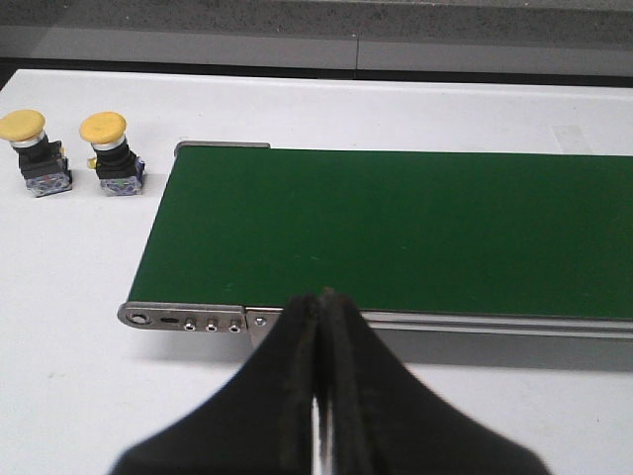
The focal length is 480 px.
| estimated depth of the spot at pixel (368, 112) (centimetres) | 54.4 |
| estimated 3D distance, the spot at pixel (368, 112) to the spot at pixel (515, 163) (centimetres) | 19.8 |
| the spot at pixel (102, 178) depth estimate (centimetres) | 44.2 |
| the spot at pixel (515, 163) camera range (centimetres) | 39.1 |
